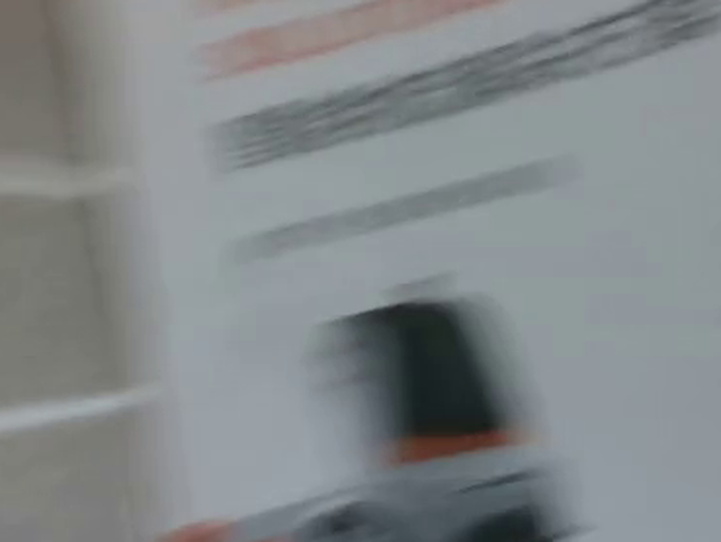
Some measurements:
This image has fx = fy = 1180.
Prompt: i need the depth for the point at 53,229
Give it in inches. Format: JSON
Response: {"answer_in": 9.1}

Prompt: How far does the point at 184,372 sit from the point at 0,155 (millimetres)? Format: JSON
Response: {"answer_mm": 56}

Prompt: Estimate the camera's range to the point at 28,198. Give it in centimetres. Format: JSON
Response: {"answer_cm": 22.8}

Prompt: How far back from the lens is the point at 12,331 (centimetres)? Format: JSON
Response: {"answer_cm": 21.7}

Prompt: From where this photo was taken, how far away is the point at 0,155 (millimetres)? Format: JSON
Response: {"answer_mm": 225}

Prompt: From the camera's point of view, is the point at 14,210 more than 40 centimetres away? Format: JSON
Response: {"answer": false}

